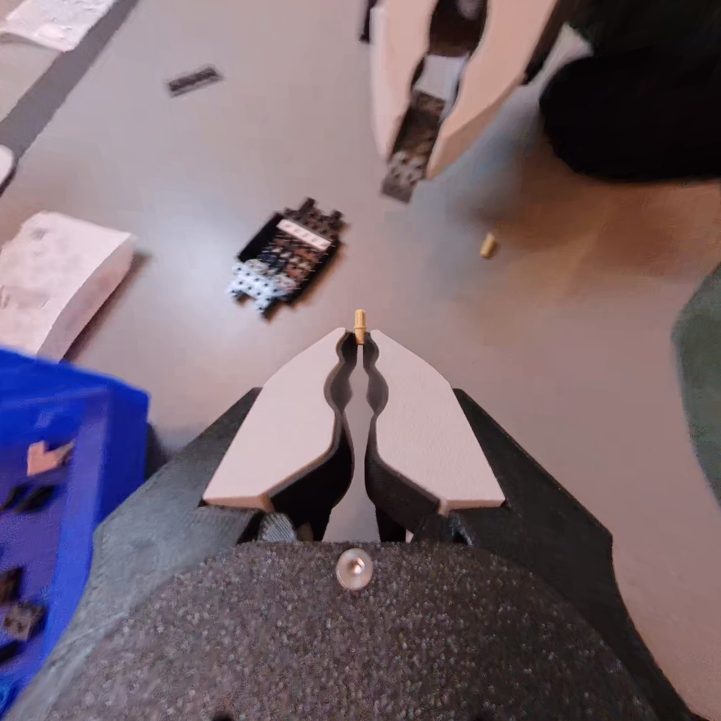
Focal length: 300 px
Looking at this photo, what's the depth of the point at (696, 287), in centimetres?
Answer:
20 cm
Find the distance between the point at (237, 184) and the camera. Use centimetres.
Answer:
24 cm
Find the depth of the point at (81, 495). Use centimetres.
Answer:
12 cm
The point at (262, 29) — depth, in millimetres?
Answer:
309 mm
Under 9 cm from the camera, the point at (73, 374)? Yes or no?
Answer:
no
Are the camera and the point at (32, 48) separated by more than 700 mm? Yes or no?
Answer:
no
